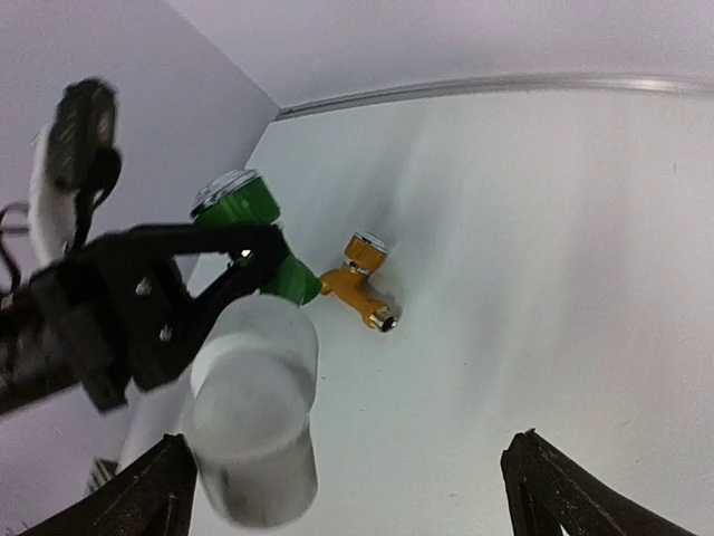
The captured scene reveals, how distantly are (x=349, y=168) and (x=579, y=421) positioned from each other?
15.50 inches

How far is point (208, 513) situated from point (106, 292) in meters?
0.392

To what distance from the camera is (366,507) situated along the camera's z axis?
29.5 centimetres

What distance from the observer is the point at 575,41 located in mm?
331

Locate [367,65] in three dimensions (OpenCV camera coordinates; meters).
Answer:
(0.028, -0.303, 0.519)

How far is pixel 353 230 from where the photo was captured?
44.2cm

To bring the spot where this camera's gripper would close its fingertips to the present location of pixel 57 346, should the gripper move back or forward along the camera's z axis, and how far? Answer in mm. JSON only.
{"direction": "forward", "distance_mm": 46}

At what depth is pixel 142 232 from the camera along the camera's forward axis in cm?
13.7

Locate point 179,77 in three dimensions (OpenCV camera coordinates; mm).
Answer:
(-285, -320, 548)

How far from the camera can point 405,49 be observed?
462 millimetres

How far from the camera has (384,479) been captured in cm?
29.9

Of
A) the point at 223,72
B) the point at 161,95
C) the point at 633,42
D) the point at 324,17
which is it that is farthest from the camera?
the point at 223,72

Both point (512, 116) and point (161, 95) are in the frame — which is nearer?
point (512, 116)

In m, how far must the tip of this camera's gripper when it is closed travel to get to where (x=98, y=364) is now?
0.106

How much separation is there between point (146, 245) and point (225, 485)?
0.096m

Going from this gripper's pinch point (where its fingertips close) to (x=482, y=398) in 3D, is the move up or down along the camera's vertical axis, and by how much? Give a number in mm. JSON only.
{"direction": "down", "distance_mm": 53}

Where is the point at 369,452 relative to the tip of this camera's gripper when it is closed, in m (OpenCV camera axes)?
(0.017, 0.114, 0.224)

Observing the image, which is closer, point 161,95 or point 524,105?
point 524,105

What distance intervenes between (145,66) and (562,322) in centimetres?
65.8

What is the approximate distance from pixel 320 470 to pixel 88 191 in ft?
1.017

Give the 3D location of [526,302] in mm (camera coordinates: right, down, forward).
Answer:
(148, 28, 297)

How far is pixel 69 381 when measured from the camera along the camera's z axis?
149 mm

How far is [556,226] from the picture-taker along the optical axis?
306 mm

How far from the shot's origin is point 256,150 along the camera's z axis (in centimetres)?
66.5

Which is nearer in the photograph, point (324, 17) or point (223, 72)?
point (324, 17)

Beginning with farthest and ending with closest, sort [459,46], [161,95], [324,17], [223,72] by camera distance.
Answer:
[223,72] → [161,95] → [324,17] → [459,46]
